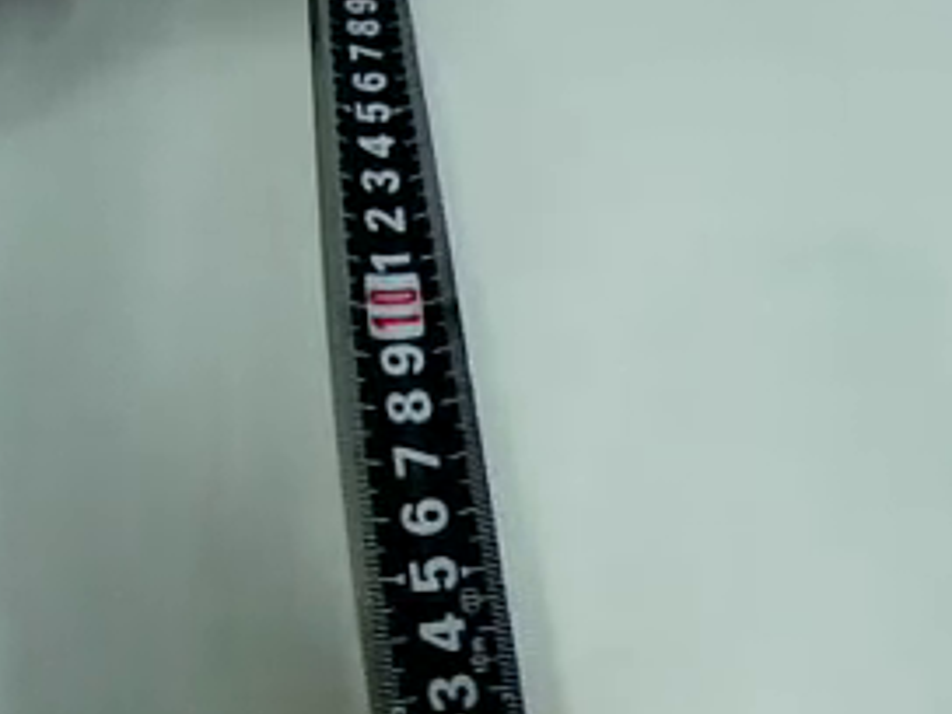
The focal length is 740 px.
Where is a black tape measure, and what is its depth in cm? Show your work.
Position in the image: (425, 540)
Edges: (340, 411), (469, 395)
Apparent size = sqrt((469 - 340)^2 + (411 - 395)^2) = 130 px
Physical size ≈ 2.3 cm
Distance = focal length * physical size / apparent size = 740 * 2.3 / 130 = 13.1 cm
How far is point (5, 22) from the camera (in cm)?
18.1
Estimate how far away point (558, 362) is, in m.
0.147
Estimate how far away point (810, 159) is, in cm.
15.6
